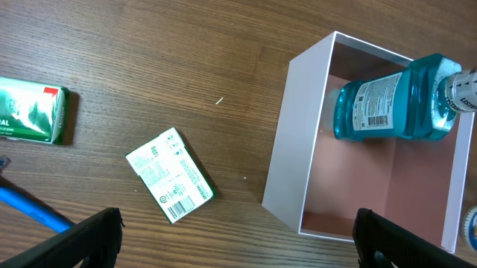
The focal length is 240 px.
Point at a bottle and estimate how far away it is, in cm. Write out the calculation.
Location: (391, 108)
Edges: (404, 69), (405, 138)
Size in pixels = √((405 - 404)² + (138 - 69)²) = 69 px
True size ≈ 6.7 cm
Distance from the camera = focal length × true size / size in pixels = 240 × 6.7 / 69 = 23.3 cm
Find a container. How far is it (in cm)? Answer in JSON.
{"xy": [287, 161], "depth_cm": 25.9}
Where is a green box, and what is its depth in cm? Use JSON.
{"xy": [31, 114], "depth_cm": 22.0}
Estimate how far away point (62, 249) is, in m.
0.065
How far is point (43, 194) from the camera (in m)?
0.244
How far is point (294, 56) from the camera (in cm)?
31.7
